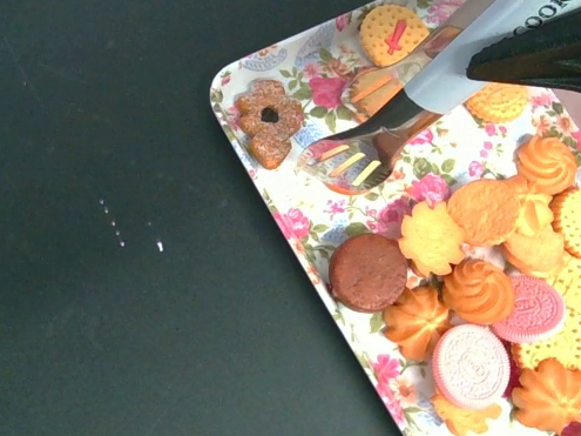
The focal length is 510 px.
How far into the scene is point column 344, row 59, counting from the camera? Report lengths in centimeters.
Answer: 33.3 centimetres.
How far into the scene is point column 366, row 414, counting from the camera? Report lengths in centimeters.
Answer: 28.6 centimetres.
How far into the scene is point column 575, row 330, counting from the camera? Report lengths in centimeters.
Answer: 29.6 centimetres.
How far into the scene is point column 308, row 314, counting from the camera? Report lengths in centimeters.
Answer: 29.3 centimetres.
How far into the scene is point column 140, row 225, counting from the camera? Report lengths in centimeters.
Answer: 28.7 centimetres.
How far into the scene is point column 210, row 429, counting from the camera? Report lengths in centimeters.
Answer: 26.9 centimetres.
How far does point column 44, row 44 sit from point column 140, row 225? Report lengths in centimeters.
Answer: 12.6 centimetres.
